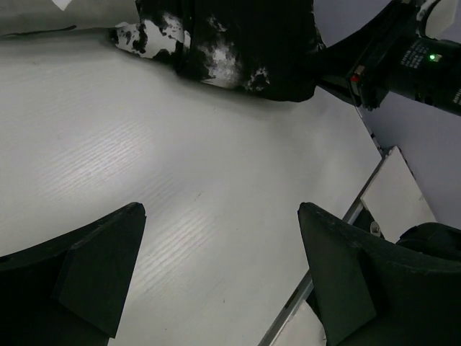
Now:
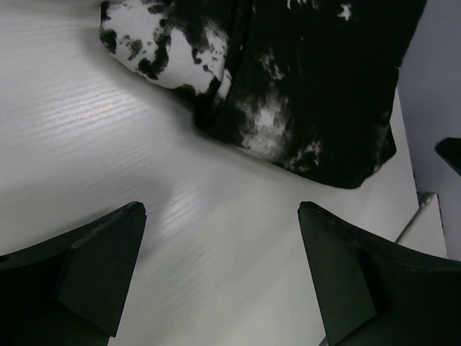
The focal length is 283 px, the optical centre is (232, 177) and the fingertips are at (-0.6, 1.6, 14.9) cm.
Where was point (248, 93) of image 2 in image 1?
[204, 40]
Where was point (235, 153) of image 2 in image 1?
[208, 93]
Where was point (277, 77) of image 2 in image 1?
[222, 30]
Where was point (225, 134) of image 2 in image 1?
[195, 68]
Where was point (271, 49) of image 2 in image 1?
[212, 14]
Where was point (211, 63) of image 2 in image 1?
[172, 33]
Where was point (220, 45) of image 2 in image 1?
[175, 23]
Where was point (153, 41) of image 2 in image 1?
[136, 29]
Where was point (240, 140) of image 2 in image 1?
[207, 72]
